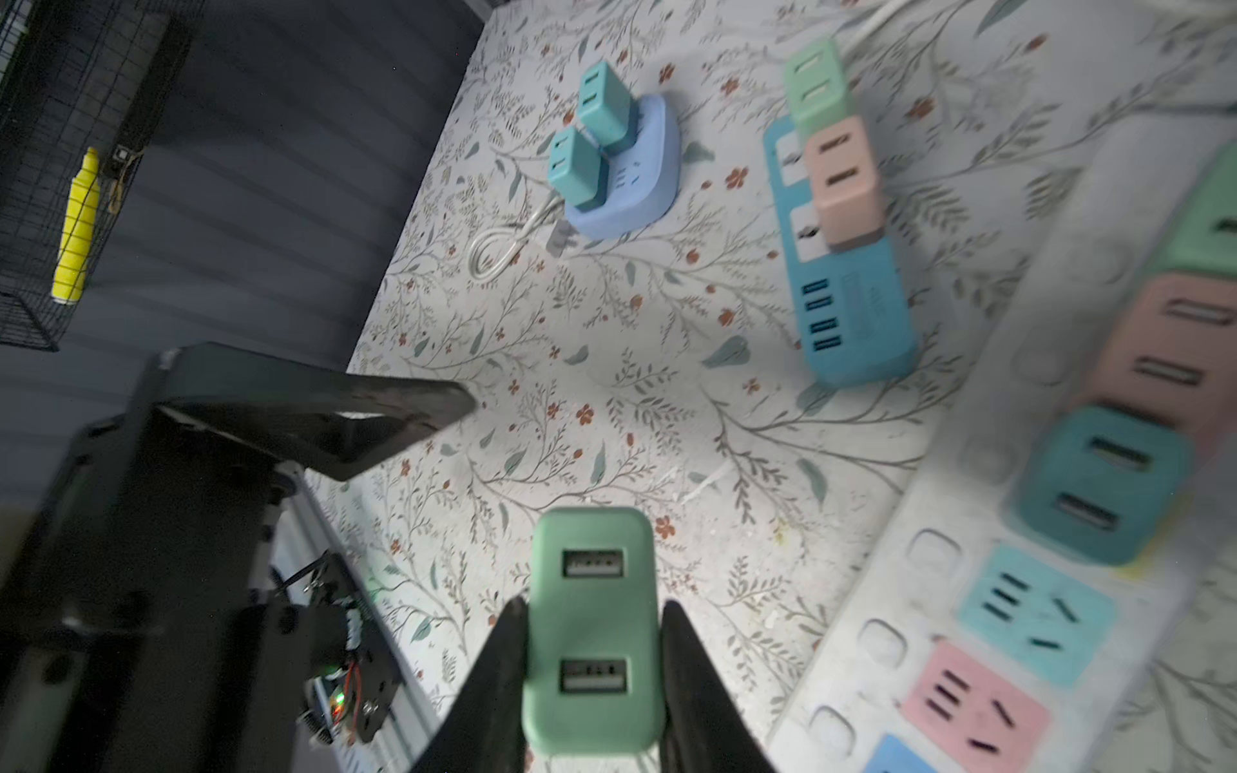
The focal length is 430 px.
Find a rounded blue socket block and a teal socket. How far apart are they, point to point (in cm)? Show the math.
Rounded blue socket block: pixel (642, 191), depth ≈ 32.9 cm
Teal socket: pixel (607, 111), depth ≈ 31.5 cm
Difference across the image ≈ 5.6 cm
Depth difference = 32.9 - 31.5 = 1.4 cm
Straight-line distance = √(difference across the image² + depth difference²) = √(5.6² + 1.4²) = 5.8 cm
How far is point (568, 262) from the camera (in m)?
0.40
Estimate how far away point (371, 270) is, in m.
0.66
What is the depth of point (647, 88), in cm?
39.6
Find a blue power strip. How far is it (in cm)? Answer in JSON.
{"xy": [852, 312], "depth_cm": 21.9}
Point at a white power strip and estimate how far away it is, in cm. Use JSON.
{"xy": [951, 522], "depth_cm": 17.8}
